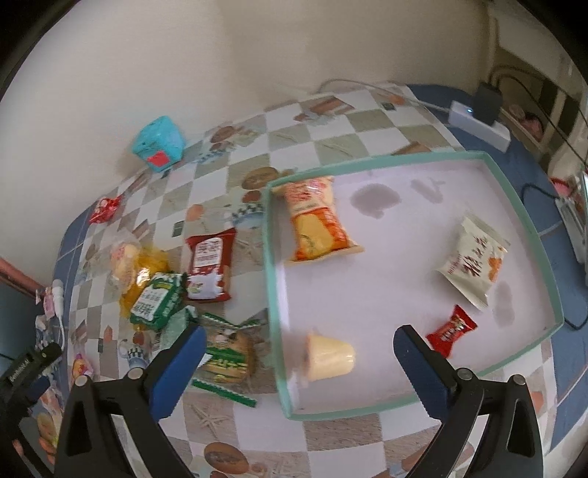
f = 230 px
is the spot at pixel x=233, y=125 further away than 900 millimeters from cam nope
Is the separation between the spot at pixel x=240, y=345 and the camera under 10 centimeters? nope
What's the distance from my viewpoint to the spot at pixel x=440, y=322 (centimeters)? 16.6 centimeters
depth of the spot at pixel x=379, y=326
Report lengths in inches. 7.1 inches
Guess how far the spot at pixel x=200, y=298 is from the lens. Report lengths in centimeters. 21.1 centimeters
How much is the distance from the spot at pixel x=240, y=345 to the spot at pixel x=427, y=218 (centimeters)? 22.3 centimeters
